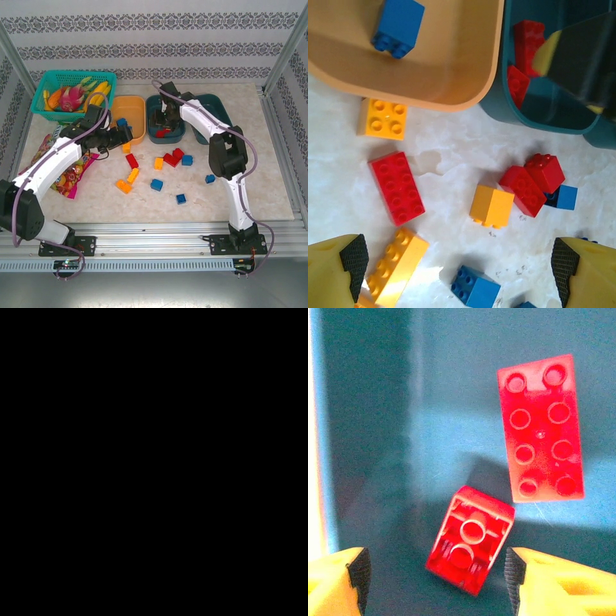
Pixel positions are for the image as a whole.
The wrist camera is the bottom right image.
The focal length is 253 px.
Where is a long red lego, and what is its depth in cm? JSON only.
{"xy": [541, 429], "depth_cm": 11.3}
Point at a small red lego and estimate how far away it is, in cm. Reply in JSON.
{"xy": [470, 539], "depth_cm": 13.1}
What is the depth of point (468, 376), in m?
0.139
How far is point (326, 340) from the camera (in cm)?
9.6
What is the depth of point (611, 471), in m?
0.124
